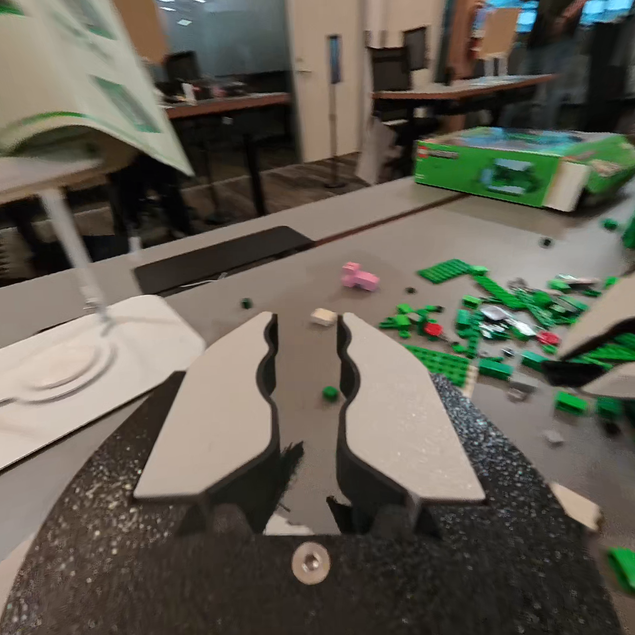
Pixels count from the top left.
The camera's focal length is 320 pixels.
depth of the surface at 315,371 ... 11.0 inches
camera range to the surface at 77,423 ... 9.4 inches
depth reading for the surface at 202,505 ... 2.3 inches
spatial distance the surface at 43,345 to the surface at 200,119 ... 58.0 inches
measured depth of the surface at 43,345 ... 12.5 inches
camera range to the surface at 251,40 ... 132.4 inches
depth at the surface at 499,28 ... 87.7 inches
the surface at 202,505 to the surface at 251,40 dist ... 171.0 inches
